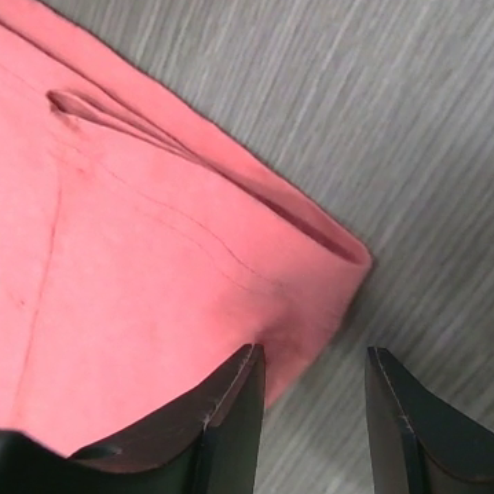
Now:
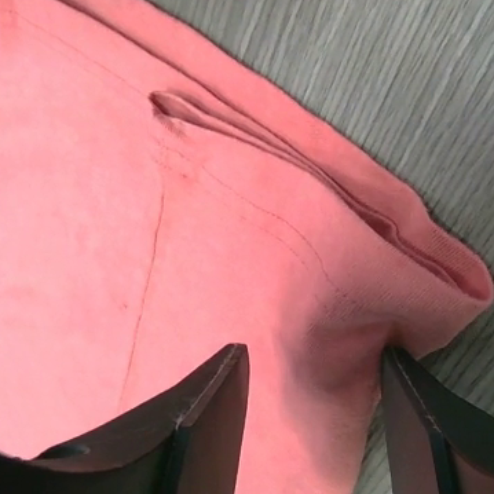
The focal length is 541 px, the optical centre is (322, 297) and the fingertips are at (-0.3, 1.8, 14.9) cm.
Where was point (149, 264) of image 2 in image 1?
[46, 259]
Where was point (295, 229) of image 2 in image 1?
[189, 217]
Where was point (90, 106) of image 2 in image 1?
out of view
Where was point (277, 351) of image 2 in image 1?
[170, 336]
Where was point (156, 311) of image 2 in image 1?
[53, 305]
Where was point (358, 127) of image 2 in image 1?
[241, 129]
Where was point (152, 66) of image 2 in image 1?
[50, 67]
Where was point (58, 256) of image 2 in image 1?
out of view
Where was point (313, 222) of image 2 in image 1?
[209, 210]
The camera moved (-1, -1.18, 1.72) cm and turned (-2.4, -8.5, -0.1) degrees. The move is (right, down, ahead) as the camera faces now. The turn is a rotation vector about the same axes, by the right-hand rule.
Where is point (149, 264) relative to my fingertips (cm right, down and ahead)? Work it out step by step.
In image 1: (46, 259)
Lens distortion: small
Corrected for the turn = (46, 259) rotated by (2.4, 8.5, 0.1) degrees = (140, 239)
Disparity in y = 239 - 264 = -25 px
Pixels from centre = 239 - 297 = -58 px
Depth = (focal length · move down - pixels from centre · move ahead) / disparity = (541 · (-1.18) - (-58) · 1.72) / (-25) = (-638.38 - (-99.76)) / (-25) = -538.62 / (-25) = 21.5 cm
Right of the camera = (x - centre x) · depth / focal length = (149 - 322) · 21.5 / 541 = -6.9 cm
Down from the camera = (y - centre y) · depth / focal length = (264 - 297) · 21.5 / 541 = -1.3 cm
Offset = (right, down, depth) - fingertips = (-6.9, -1.3, 21.5) - (-0.3, 1.8, 14.9) = (-6.6, -3.1, 6.6) cm
Is that point where the fingertips would close? no
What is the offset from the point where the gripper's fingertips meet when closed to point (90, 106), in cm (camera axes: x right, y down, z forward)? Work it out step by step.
In image 1: out of view, so can't triangulate
Depth by eye ≈ 21.7 cm
Right of the camera ≈ -9.4 cm
Down from the camera ≈ -7.8 cm
Offset = (right, down, depth) - fingertips = (-9.4, -7.8, 21.7) - (-0.3, 1.8, 14.9) = (-9.1, -9.6, 6.8) cm
Is that point where the fingertips would close? no
